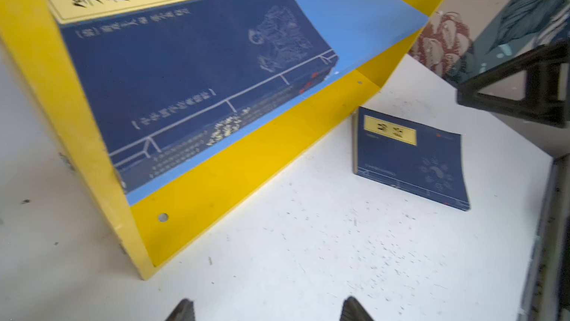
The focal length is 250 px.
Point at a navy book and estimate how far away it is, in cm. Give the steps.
Pixel: (407, 154)
Endpoints: (353, 142), (462, 172)
Apparent span = sqrt((462 - 353)^2 + (172 - 142)^2) = 113 px
Actual span: about 19.3 cm
Depth = focal length * actual span / apparent span = 250 * 19.3 / 113 = 42.7 cm
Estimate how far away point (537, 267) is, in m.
0.36
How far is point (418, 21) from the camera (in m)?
0.38
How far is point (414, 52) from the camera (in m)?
0.70
